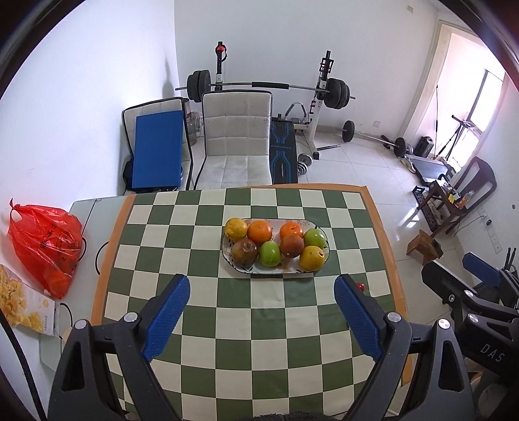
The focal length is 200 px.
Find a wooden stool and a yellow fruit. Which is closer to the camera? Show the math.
Wooden stool: pixel (422, 243), depth ~ 120.4 cm
Yellow fruit: pixel (312, 256), depth ~ 43.7 cm
Depths: 43.7 < 120.4
Closer: yellow fruit
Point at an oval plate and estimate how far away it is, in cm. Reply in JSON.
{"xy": [289, 265], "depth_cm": 48.8}
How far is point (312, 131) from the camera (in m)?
2.017
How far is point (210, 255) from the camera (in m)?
0.503
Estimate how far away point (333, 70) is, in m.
1.632
